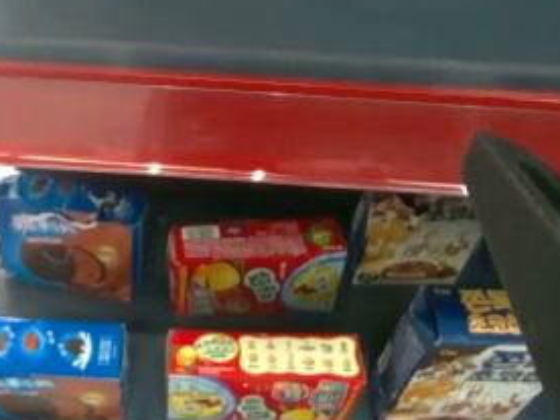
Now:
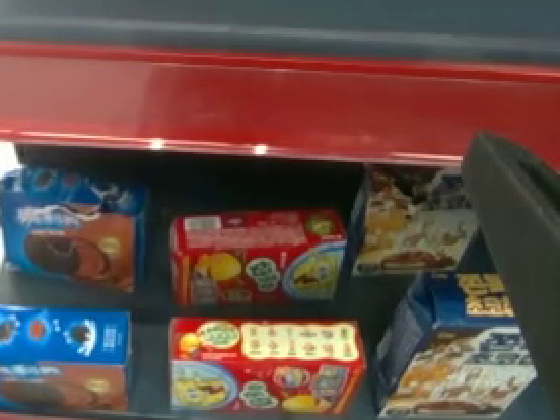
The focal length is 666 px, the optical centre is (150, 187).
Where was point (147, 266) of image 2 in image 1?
[144, 276]
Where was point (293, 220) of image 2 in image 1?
[292, 229]
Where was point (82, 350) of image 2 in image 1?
[77, 362]
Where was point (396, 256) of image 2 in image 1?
[397, 266]
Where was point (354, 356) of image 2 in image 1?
[353, 371]
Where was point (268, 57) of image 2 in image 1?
[270, 80]
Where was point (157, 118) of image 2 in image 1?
[155, 142]
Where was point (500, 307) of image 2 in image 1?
[504, 324]
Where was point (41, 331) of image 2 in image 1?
[35, 343]
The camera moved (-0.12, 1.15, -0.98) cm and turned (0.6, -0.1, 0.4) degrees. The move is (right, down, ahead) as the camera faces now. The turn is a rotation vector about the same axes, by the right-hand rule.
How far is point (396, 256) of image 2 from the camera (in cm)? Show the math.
Same point in image 1: (397, 266)
Lens distortion: small
With the camera's turn undone = (397, 266) rotated by (-0.6, 0.1, -0.4) degrees = (399, 271)
Shift in y = 271 - 256 = 15 px
Pixels from centre = 271 - 187 = 84 px
Depth = (focal length × move down - pixels from centre × move ahead) / shift = (666 × 1.15 - 84 × (-0.98)) / 15 = (765.9 - (-82.32)) / 15 = 848.22 / 15 = 56.5 cm
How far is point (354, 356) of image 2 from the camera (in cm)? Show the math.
Same point in image 1: (353, 371)
Lens distortion: small
With the camera's turn undone = (353, 371) rotated by (-0.6, 0.1, -0.4) degrees = (356, 377)
Shift in y = 377 - 356 = 21 px
Pixels from centre = 377 - 187 = 190 px
Depth = (focal length × move down - pixels from centre × move ahead) / shift = (666 × 1.15 - 190 × (-0.98)) / 21 = (765.9 - (-186.2)) / 21 = 952.1 / 21 = 45.3 cm
